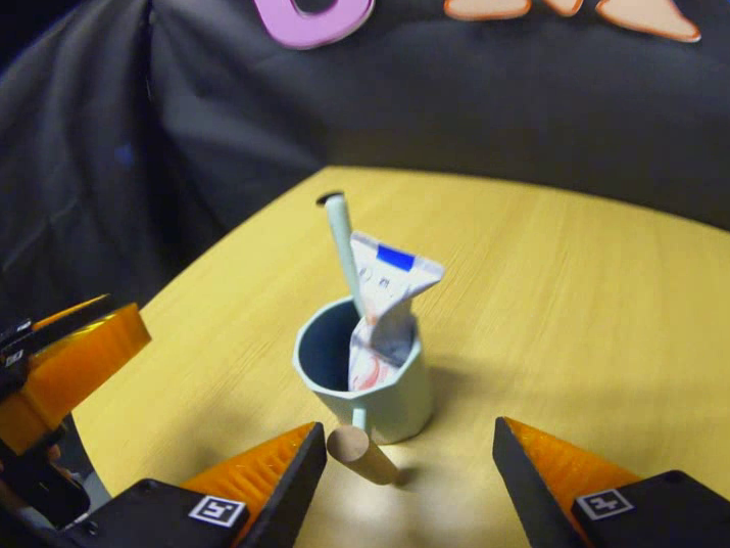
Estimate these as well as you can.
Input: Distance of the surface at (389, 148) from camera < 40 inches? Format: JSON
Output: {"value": true}
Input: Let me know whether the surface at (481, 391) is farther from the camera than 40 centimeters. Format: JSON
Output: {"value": false}
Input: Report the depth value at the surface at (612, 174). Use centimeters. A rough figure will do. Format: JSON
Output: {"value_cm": 37}
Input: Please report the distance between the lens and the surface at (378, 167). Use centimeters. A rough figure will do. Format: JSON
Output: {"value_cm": 65}
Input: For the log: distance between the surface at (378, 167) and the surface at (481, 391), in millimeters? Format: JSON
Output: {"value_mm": 544}
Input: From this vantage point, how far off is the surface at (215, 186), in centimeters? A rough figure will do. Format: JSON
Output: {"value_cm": 72}
